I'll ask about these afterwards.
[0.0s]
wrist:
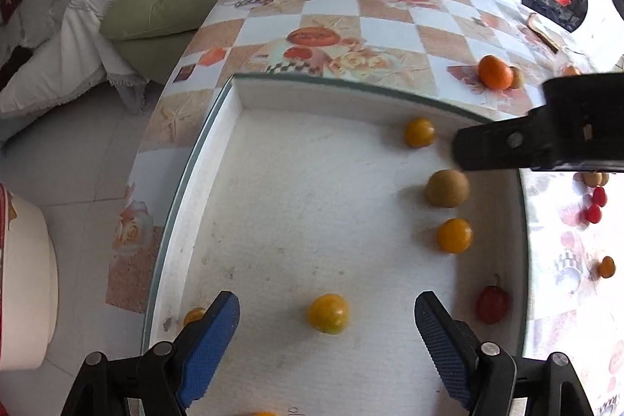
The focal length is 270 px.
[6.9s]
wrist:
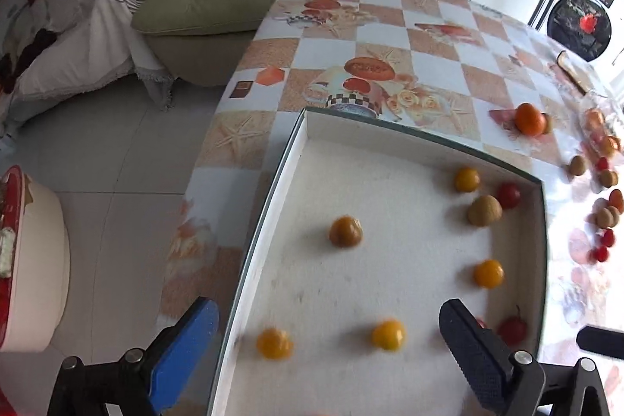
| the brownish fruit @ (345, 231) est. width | 2.2 cm |
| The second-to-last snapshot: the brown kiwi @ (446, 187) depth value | 15.1 cm |
